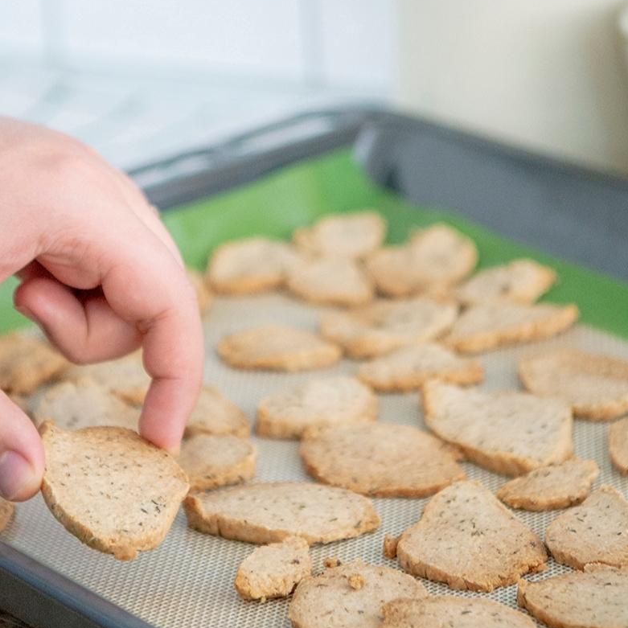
- Can you estimate how wide the herb-flecked cracker at <111, 488> actually is, in m?
- 0.045 m.
- How far off is the herb-flecked cracker at <111, 488> from whoever took this picture, in m?
- 0.630 m.
